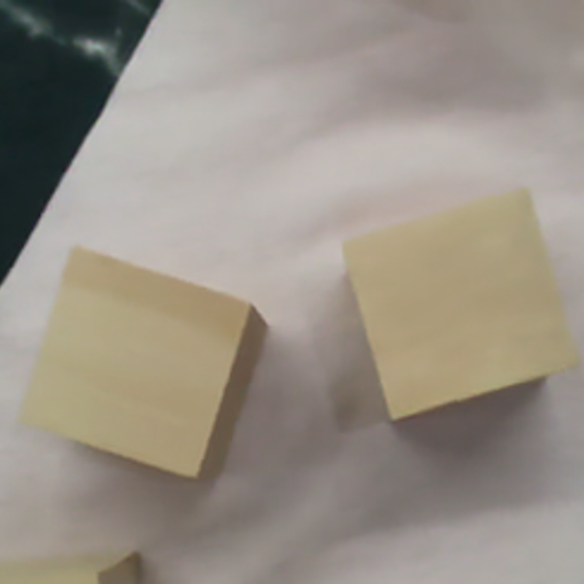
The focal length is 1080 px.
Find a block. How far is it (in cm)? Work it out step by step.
Pixel: (455, 288)
Opposite edges: (367, 331), (554, 277)
Span in the image = √((554 - 367)² + (331 - 277)²) = 195 px
Actual span ≈ 5.9 cm
Depth = focal length × actual span / span in the image = 1080 × 5.9 / 195 = 32.7 cm
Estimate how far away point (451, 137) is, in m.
0.39
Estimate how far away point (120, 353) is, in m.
0.34
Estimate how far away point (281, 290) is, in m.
0.39
